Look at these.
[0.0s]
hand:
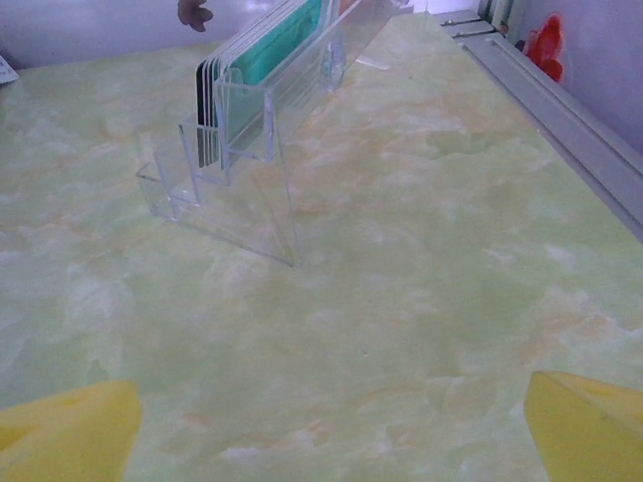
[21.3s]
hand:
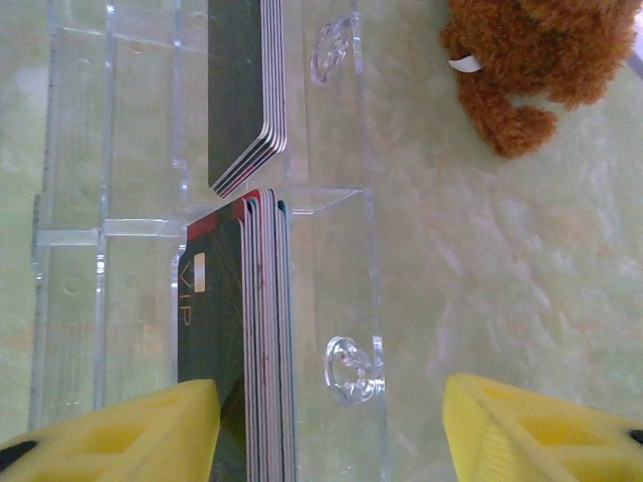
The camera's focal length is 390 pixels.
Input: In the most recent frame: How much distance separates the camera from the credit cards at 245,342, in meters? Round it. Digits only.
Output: 0.09
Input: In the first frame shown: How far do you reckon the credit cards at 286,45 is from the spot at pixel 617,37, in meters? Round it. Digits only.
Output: 0.30
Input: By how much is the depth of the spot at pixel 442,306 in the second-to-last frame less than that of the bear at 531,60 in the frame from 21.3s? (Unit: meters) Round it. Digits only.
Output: 0.03
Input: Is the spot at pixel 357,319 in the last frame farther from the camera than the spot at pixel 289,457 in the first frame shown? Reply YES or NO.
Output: YES
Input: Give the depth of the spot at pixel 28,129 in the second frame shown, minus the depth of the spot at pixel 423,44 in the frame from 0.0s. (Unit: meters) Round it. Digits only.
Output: -0.18
